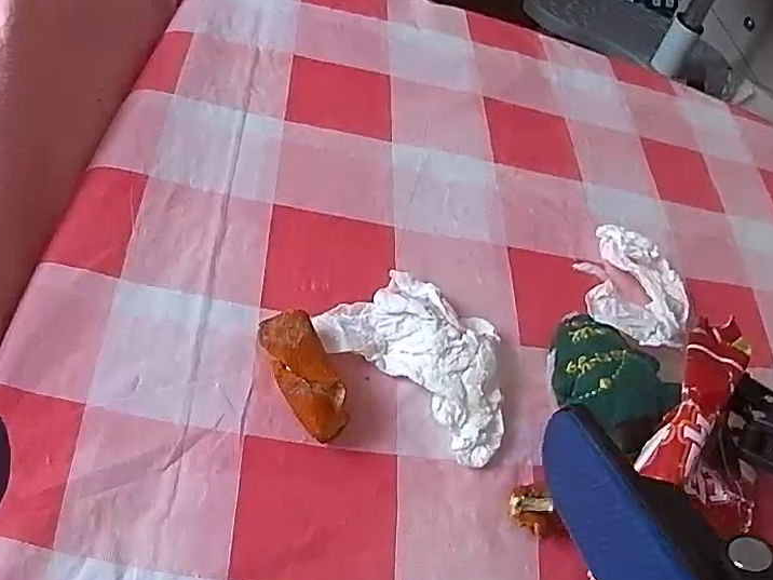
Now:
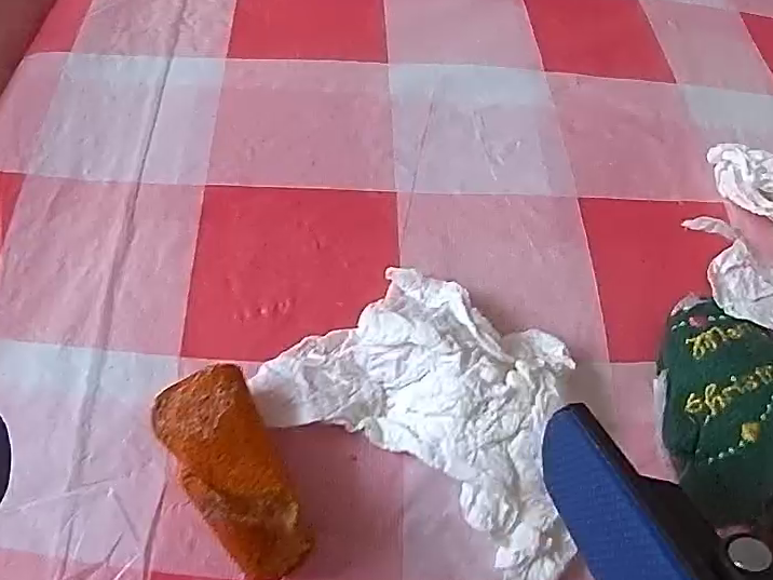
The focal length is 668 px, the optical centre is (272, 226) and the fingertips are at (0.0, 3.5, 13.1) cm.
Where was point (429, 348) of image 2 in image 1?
[418, 316]
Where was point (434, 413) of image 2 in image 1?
[419, 352]
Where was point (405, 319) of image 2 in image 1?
[403, 298]
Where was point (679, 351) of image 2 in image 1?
[564, 339]
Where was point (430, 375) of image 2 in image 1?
[417, 331]
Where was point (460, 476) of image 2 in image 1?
[433, 390]
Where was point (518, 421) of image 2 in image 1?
[468, 362]
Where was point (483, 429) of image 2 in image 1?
[448, 363]
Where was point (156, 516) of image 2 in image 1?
[247, 401]
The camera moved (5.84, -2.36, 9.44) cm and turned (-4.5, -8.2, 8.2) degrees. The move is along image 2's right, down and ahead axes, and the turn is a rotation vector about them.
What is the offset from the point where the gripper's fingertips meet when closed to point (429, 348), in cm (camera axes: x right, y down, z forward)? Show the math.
In image 1: (418, 316)
Lens distortion: small
Without the rotation = (418, 316) rotated by (4.5, 8.2, -8.2) degrees = (529, 236)
Disparity in y = 236 - 348 = -112 px
Pixels from centre = 236 - 226 = 10 px
Depth = (focal length * move down - pixels from centre * move ahead) / disparity = (668 * (-2.36) - 10 * 9.44) / (-112) = (-1576.48 - 94.4) / (-112) = -1670.88 / (-112) = 14.9 cm
Right of the camera = (x - centre x) * depth / focal length = (429 - 272) * 14.9 / 668 = 3.5 cm
Down from the camera = (y - centre y) * depth / focal length = (348 - 226) * 14.9 / 668 = 2.7 cm
Offset = (right, down, depth) - fingertips = (3.5, 2.7, 14.9) - (0.0, 3.5, 13.1) = (3.5, -0.8, 1.8) cm
Between the fingers? no
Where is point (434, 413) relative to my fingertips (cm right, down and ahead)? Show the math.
In image 1: (419, 352)
Lens distortion: small
Without the rotation = (419, 352) rotated by (4.5, 8.2, -8.2) degrees = (534, 273)
Disparity in y = 273 - 413 = -140 px
Pixels from centre = 273 - 226 = 47 px
Depth = (focal length * move down - pixels from centre * move ahead) / disparity = (668 * (-2.36) - 47 * 9.44) / (-140) = (-1576.48 - 443.68) / (-140) = -2020.16 / (-140) = 14.4 cm
Right of the camera ~ 3.7 cm
Down from the camera ~ 4.2 cm
Offset = (right, down, depth) - fingertips = (3.7, 4.2, 14.4) - (0.0, 3.5, 13.1) = (3.7, 0.7, 1.3) cm
Between the fingers? maybe
